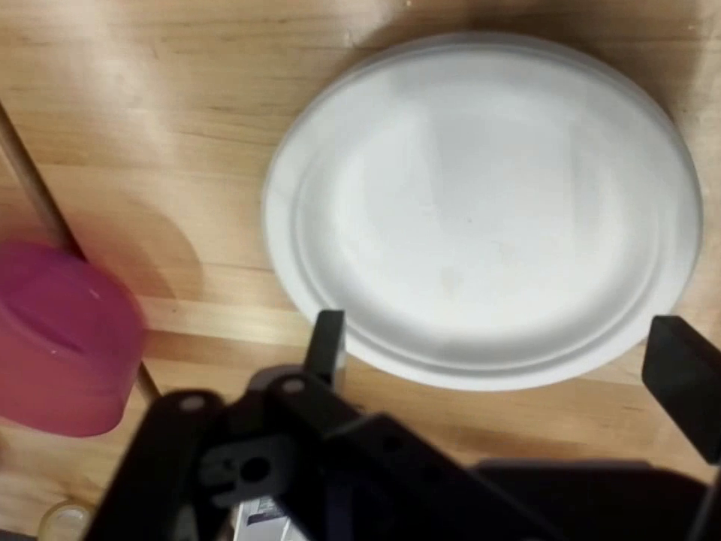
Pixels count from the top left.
Is it the surface at column 371, row 112 or the surface at column 87, row 176 that's farther from the camera? Format: JSON
Answer: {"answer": "surface at column 87, row 176"}
Give me the range from the camera to the surface at column 329, row 98. I need it in m. Format: JSON
Answer: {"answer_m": 0.178}
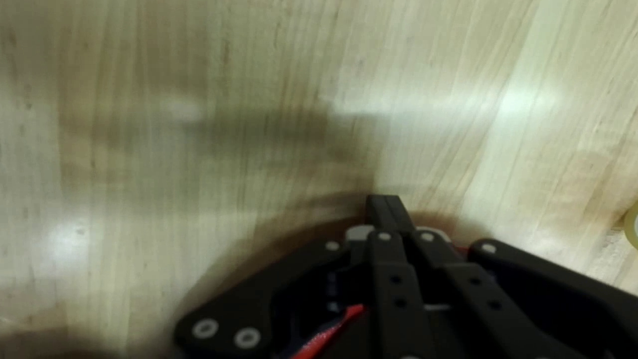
Is it the surface at column 44, row 306 or the surface at column 251, row 286 that's farther from the camera? Format: JSON
Answer: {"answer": "surface at column 44, row 306"}
Give me the range from the camera to the surface at column 432, row 318. I need it in m. Format: JSON
Answer: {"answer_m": 0.090}
